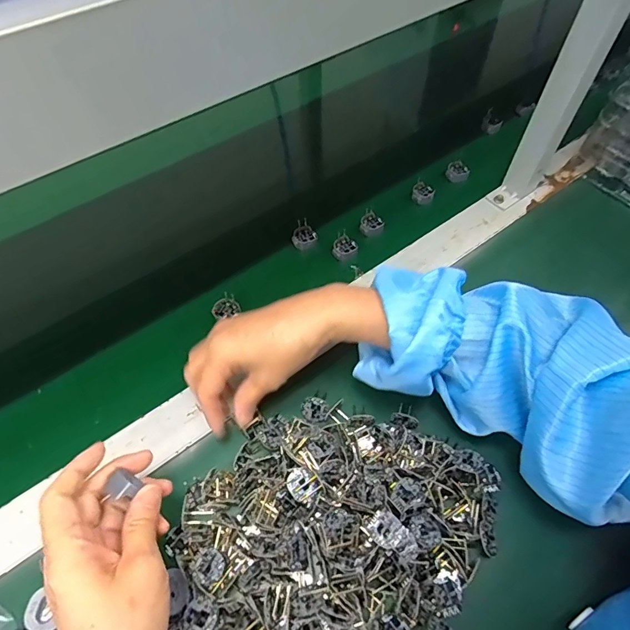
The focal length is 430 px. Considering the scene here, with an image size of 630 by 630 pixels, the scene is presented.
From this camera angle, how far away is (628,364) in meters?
0.287

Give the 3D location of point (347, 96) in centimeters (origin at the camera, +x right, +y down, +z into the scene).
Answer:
(6.4, -43.1, 85.9)

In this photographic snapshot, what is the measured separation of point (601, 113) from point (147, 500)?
0.597 meters

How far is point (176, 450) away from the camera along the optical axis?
1.241 feet

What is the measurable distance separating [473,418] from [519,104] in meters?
0.502

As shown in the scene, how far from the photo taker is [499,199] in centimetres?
52.5

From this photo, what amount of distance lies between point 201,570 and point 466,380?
241 mm

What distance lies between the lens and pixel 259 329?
1.053 feet

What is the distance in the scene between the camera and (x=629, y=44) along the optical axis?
43.5cm

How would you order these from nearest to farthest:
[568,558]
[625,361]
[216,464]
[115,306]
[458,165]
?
[625,361] < [568,558] < [216,464] < [458,165] < [115,306]

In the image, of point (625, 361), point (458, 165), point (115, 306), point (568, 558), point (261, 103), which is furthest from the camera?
point (115, 306)

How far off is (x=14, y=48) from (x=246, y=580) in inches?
23.90

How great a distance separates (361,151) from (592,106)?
1.747 feet

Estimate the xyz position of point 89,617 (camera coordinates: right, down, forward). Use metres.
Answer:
(-0.117, 0.157, 0.226)

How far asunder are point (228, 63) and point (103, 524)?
501mm

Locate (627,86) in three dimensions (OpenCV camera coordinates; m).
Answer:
(0.338, -0.247, 0.470)

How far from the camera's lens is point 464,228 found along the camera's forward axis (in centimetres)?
51.1

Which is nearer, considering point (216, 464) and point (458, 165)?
point (216, 464)

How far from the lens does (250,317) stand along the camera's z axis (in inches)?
13.05

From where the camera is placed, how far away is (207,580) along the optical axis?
0.304 meters

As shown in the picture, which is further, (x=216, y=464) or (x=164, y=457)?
(x=216, y=464)

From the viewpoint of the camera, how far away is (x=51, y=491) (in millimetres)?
267

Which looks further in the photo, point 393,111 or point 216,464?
point 393,111
